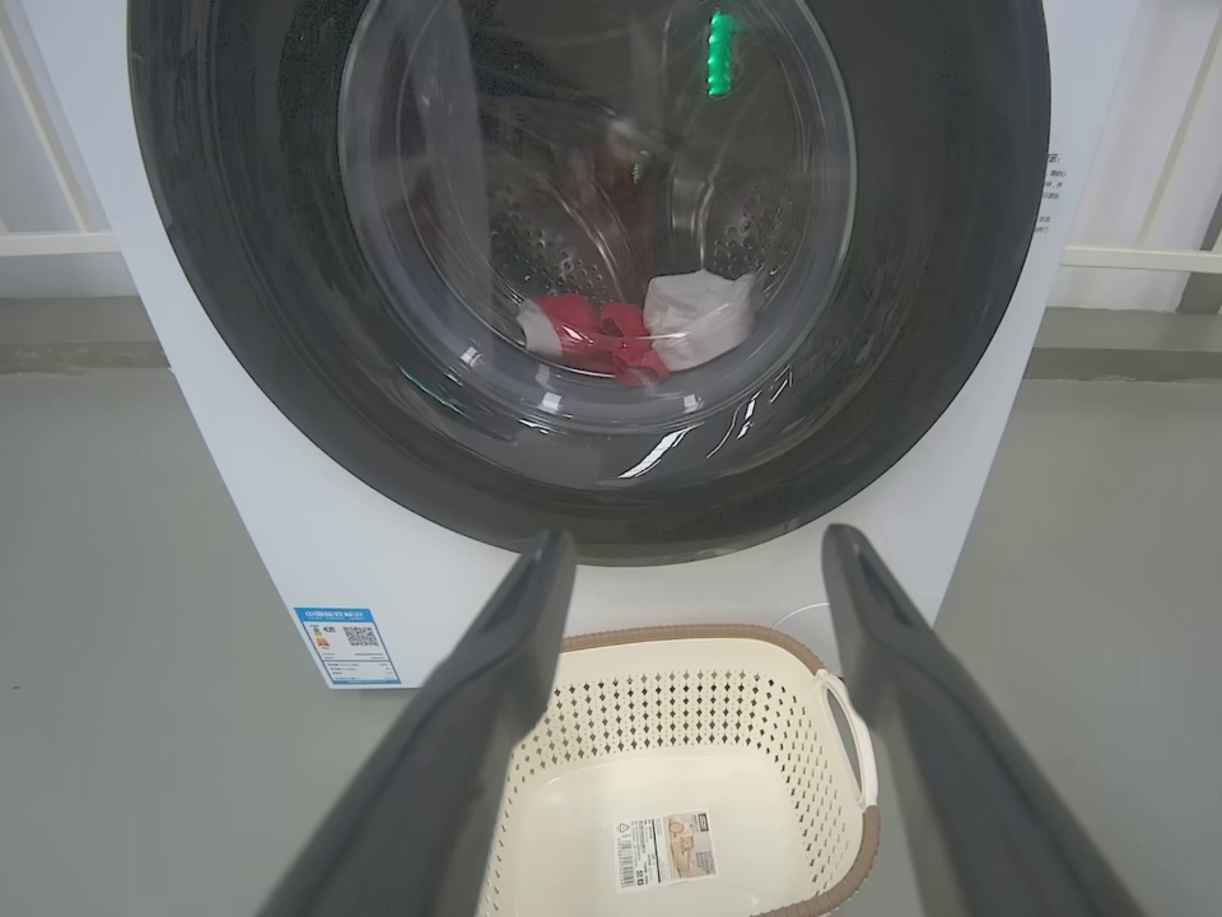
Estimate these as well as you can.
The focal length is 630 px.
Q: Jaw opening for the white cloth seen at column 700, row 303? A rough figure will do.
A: around 9cm
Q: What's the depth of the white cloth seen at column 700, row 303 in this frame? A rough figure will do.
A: around 49cm
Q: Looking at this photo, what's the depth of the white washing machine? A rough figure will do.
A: around 40cm
